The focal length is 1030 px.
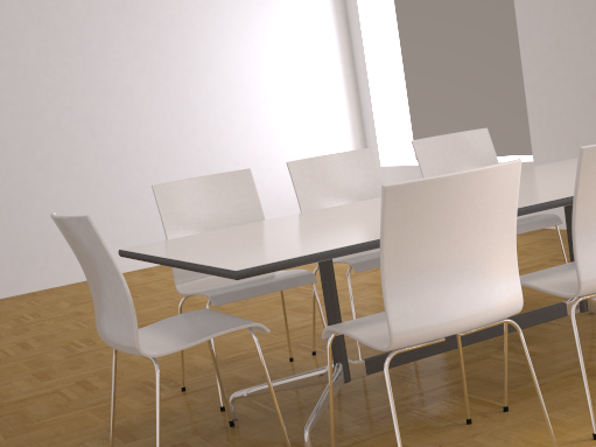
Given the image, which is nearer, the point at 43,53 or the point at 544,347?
the point at 544,347

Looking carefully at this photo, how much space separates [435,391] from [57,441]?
4.99 feet

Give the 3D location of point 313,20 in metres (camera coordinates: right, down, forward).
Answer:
(0.15, -1.90, 9.80)

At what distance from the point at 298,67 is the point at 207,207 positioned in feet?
17.2

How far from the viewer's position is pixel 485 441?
335 centimetres

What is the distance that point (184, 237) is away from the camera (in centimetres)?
421

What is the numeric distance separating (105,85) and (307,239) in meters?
5.83

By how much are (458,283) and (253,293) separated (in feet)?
4.85

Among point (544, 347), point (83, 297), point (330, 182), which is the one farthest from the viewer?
point (83, 297)

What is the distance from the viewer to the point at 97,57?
352 inches

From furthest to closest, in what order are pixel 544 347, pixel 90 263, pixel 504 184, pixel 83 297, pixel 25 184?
pixel 25 184 → pixel 83 297 → pixel 544 347 → pixel 90 263 → pixel 504 184

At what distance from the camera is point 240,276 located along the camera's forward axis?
10.0ft

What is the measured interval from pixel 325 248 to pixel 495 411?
3.11 ft

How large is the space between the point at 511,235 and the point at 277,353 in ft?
7.48

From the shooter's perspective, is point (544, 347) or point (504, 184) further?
point (544, 347)

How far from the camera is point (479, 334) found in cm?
416

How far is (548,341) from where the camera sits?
14.7ft

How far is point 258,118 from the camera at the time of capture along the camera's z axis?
378 inches

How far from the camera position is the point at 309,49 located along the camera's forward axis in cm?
979

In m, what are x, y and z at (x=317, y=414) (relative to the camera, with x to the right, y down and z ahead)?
(0.07, 0.66, 3.57)

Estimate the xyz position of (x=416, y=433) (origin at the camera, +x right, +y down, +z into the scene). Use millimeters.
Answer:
(412, 729, 3547)

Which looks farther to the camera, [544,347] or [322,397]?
[544,347]

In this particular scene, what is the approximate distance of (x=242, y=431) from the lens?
12.9 ft
